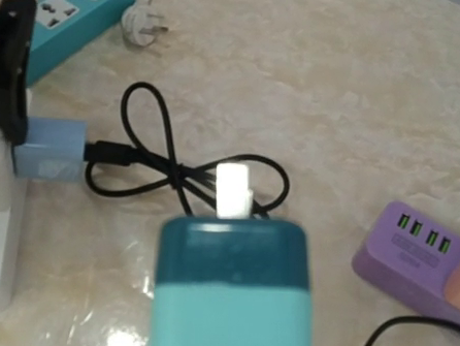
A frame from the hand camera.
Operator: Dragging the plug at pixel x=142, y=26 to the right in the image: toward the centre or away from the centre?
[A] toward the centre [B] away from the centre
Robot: [A]
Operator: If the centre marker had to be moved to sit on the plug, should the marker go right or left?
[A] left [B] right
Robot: [A]
